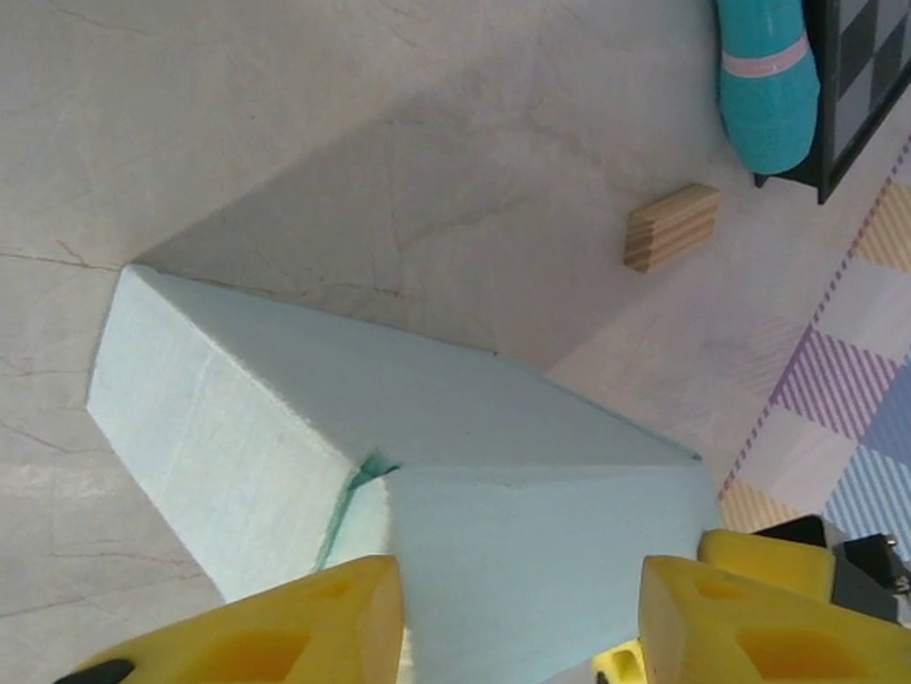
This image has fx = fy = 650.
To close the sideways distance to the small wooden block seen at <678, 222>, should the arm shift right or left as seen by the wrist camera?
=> right
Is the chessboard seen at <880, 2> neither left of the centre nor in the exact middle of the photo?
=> yes
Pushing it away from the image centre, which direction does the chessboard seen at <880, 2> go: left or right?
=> right
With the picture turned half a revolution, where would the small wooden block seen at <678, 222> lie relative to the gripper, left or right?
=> left
